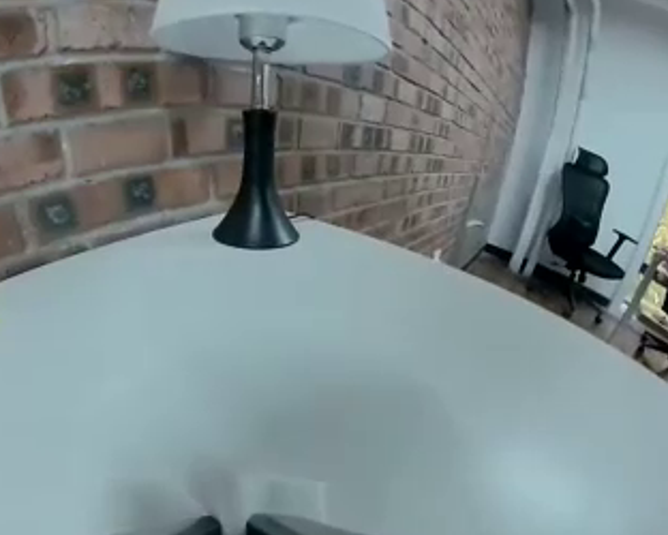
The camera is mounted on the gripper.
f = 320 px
Operator: Quick one: the point at column 41, row 176 nearer the lens than the point at column 50, row 459?
Robot: no
Operator: Camera-to-point at column 112, row 533 range? Roughly is fine.
Robot: Its depth is about 74 mm.
Operator: Compare the depth of the point at column 517, row 274 and the point at column 230, row 328. Which is farther?
Robot: My answer is the point at column 517, row 274.
Operator: Roughly how much farther back than the point at column 499, row 401 is the point at column 193, row 174? Roughly is fine.
Robot: The point at column 193, row 174 is farther by 202 mm.
